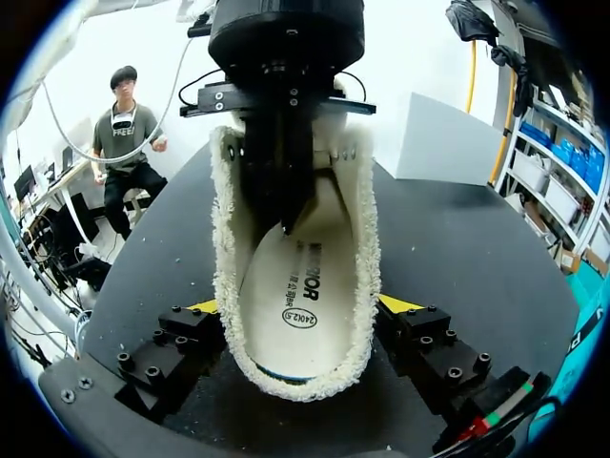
- From where this photo was taken, how far away is the insole seen at (291, 296)? No need to be exact. Say it as you would aloud.
- Ten centimetres.
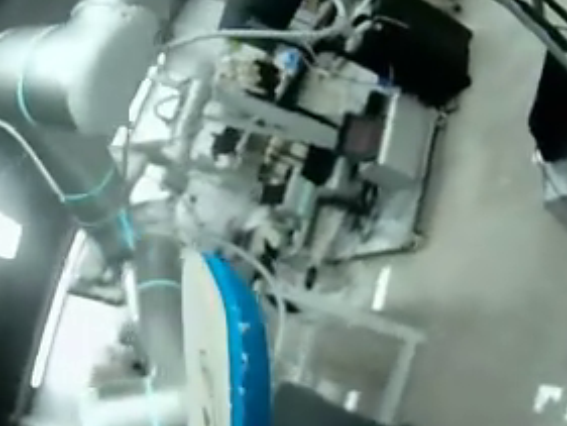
- From where this photo was taken, how far away is the spot at pixel (368, 166)? No need to be exact. Say it as you would aloud.
- One hundred ninety-eight centimetres.
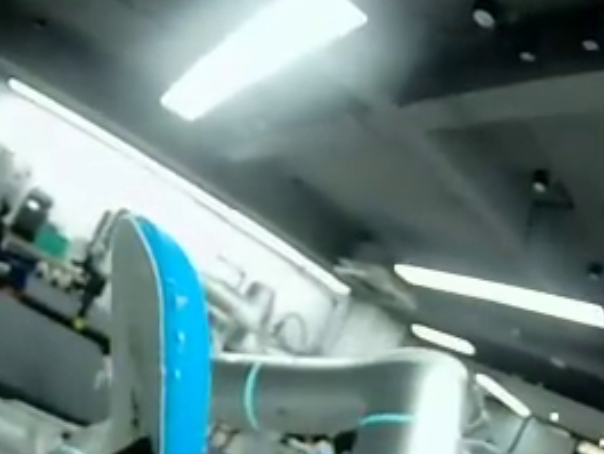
- From where this photo was taken, how far away is the spot at pixel (411, 195)? No need to be exact. Say it as you would aloud.
- Four hundred twenty-two centimetres.
